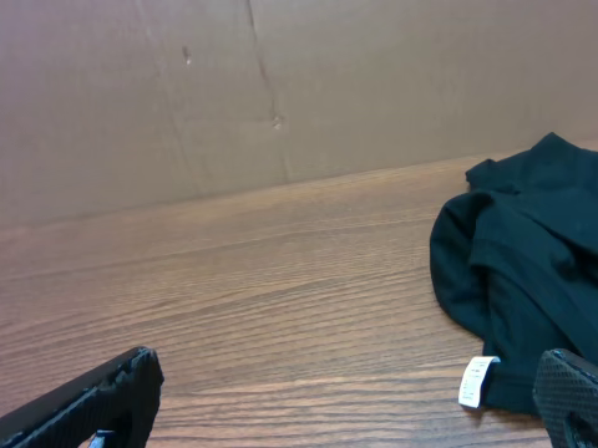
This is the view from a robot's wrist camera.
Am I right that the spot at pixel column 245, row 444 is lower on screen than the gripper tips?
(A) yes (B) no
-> A
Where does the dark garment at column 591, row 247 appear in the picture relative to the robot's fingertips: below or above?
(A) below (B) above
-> B
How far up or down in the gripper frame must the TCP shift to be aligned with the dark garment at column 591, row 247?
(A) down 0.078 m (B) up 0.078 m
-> A
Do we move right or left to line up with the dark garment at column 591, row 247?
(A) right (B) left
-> A
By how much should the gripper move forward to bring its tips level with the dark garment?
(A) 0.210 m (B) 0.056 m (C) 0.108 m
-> A
